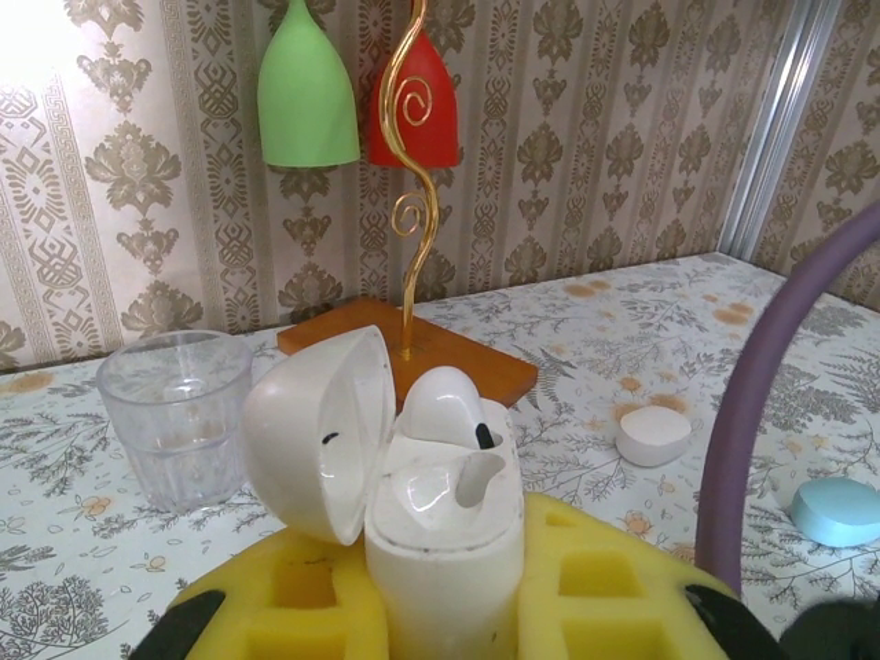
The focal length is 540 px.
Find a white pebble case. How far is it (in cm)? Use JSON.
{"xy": [653, 433], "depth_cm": 39.2}
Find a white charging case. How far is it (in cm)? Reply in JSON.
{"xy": [440, 514], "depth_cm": 6.5}
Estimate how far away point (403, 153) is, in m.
0.395
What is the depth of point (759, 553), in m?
0.332
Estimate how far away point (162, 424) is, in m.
0.285
